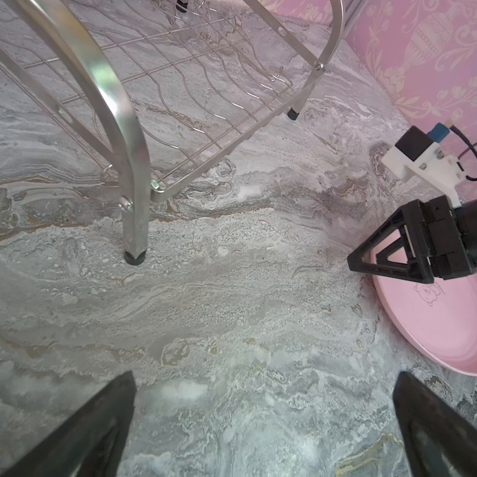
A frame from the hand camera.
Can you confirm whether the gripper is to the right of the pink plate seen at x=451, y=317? no
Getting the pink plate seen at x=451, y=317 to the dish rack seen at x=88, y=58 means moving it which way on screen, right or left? left
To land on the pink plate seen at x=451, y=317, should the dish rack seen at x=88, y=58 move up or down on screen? down
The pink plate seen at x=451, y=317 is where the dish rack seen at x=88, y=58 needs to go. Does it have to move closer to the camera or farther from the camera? farther
